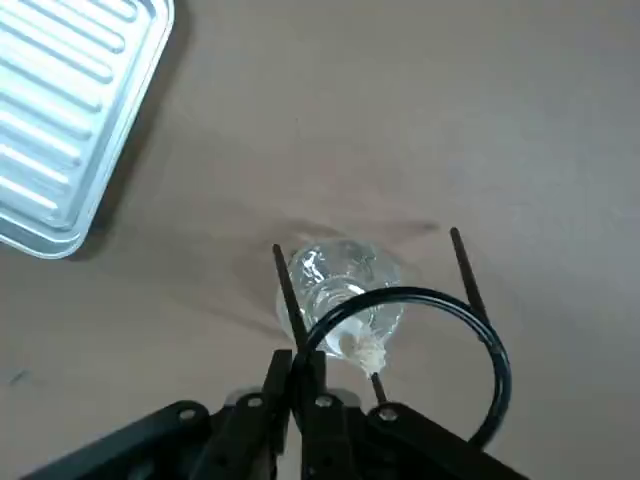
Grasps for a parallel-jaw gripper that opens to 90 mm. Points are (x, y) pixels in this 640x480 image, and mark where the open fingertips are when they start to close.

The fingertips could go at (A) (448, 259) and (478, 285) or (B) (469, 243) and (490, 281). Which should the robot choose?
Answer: A

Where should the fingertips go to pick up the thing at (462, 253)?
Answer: [[438, 271], [488, 266]]

